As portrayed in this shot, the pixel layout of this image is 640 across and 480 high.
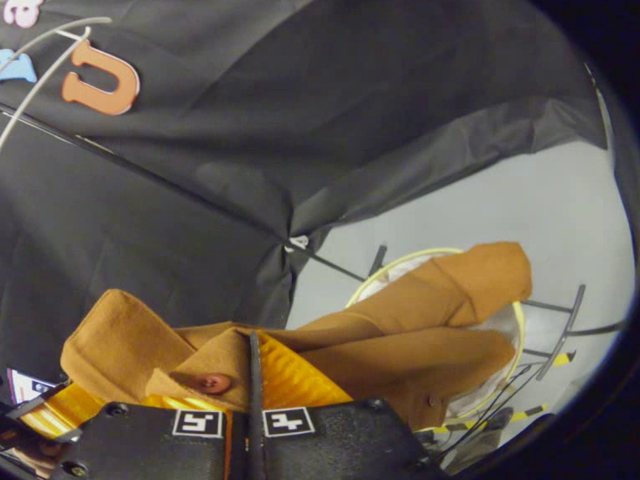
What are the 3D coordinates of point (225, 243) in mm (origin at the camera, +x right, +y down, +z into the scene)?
(-352, 18, 961)

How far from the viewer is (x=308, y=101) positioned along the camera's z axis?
66.7 centimetres

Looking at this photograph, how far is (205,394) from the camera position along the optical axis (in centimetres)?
7.9

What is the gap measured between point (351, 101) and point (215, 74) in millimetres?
386

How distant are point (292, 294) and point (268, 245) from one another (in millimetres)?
349

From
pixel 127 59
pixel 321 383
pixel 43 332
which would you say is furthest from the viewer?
pixel 43 332

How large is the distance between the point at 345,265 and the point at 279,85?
0.828 metres

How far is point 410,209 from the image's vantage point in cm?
108.8

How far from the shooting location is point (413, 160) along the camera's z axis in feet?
3.171

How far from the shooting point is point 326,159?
91.8 centimetres

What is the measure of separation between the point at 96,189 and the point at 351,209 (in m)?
0.981

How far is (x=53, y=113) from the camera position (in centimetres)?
47.9

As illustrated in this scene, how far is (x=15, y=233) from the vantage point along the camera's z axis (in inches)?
19.46

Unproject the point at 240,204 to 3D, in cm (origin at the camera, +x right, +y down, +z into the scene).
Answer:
(-29.1, -15.0, 95.5)

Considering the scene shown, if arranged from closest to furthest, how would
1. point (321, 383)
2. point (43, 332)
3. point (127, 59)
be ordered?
point (321, 383) → point (127, 59) → point (43, 332)

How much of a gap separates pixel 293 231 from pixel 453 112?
33.73 inches

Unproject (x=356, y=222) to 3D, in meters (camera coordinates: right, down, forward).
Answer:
(0.168, -0.086, 1.227)

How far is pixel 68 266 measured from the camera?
692 mm

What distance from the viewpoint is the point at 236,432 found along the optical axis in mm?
62

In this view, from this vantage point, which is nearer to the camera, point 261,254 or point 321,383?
point 321,383

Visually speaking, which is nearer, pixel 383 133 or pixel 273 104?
pixel 273 104

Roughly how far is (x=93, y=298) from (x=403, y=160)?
56.51 inches
